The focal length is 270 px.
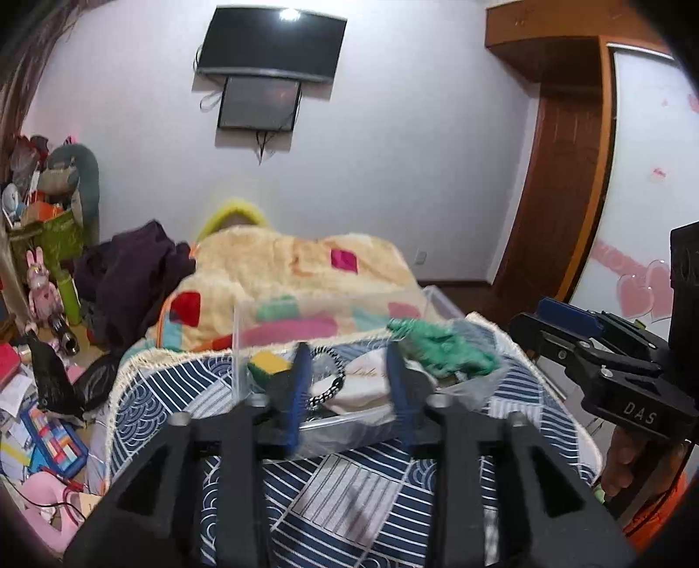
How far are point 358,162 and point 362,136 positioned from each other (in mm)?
161

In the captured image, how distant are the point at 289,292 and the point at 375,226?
1186mm

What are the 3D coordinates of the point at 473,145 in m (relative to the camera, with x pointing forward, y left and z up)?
(1.632, -0.900, 1.007)

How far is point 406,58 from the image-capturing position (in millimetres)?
1194

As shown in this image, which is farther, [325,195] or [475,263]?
[475,263]

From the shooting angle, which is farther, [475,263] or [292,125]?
[475,263]

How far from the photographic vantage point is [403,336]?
0.243 meters

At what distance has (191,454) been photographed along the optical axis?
0.056 m

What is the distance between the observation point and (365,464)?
20.7cm

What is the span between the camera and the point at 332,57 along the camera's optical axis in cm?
104.5

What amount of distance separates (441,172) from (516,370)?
1.669 m

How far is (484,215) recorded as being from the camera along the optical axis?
1978 millimetres

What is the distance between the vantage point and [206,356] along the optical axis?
0.991 ft

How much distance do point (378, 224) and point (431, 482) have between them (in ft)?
5.339

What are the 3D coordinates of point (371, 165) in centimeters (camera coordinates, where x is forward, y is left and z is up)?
(150.0, -13.0, 70.4)

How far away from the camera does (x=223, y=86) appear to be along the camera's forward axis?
39.33 inches

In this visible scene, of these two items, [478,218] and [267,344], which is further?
[478,218]
